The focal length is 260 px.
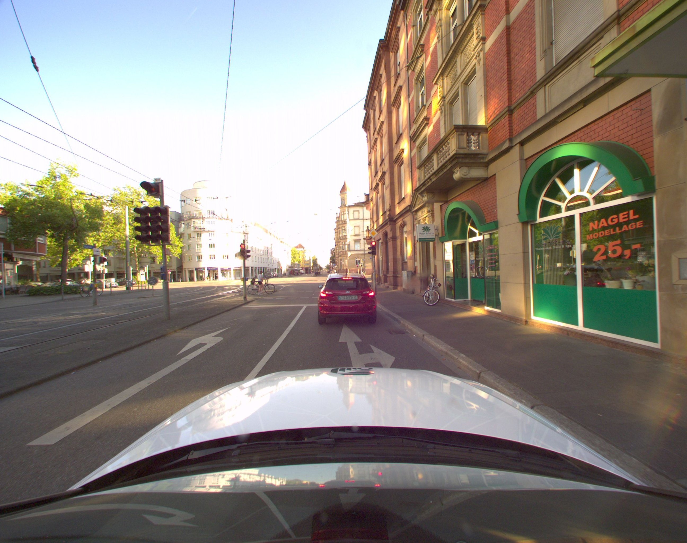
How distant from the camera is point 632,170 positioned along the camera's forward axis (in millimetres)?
3841

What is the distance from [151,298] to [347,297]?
658 inches

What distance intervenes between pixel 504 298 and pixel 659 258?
3255 millimetres

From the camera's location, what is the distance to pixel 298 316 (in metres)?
8.70

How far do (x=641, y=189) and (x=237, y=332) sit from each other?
818 centimetres

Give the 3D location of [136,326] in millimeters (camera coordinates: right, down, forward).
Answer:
(-6047, 1578, 7320)

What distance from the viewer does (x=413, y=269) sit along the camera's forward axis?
14001 mm

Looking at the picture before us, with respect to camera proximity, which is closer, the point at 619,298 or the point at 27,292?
the point at 619,298

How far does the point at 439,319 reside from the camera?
7194 mm

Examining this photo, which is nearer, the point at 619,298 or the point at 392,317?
the point at 619,298

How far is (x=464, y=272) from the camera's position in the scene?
32.2 ft

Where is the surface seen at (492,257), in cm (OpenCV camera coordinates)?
(411, -36, 735)

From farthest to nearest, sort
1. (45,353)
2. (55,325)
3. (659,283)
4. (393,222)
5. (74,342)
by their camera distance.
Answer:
(393,222) > (55,325) > (74,342) > (45,353) > (659,283)

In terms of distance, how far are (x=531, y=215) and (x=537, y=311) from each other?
7.08 ft

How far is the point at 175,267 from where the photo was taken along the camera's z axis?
69946mm

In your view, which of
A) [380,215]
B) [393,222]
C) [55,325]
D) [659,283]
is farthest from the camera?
[380,215]

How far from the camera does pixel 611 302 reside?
14.3 feet

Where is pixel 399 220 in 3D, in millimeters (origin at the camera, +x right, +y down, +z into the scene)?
(3274, -3157, 16521)

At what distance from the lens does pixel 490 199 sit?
286 inches

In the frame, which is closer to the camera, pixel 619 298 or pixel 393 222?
pixel 619 298

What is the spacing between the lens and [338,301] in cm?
705

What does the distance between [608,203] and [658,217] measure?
0.79 meters

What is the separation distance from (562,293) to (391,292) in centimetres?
1079
